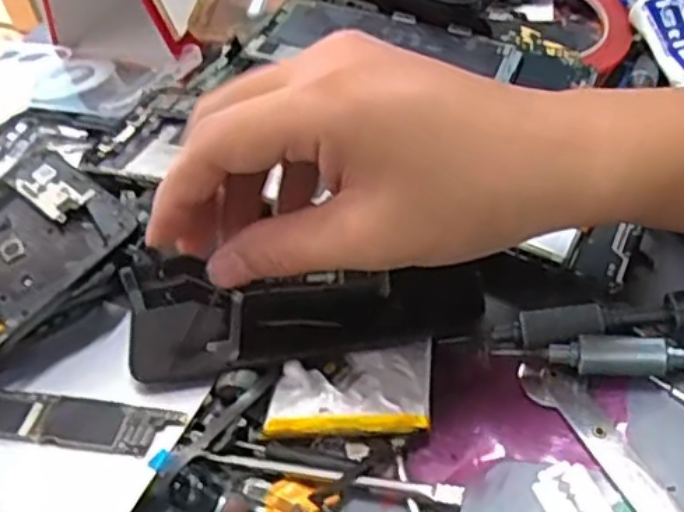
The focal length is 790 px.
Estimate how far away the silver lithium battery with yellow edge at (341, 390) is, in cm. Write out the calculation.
Edge pixels: (272, 392), (431, 386)
True size ≈ 6.4 cm
Size in pixels = √((431 − 272)² + (392 − 386)²) = 159 px
Distance = focal length × true size ÷ size in pixels = 790 × 6.4 ÷ 159 = 31.8 cm
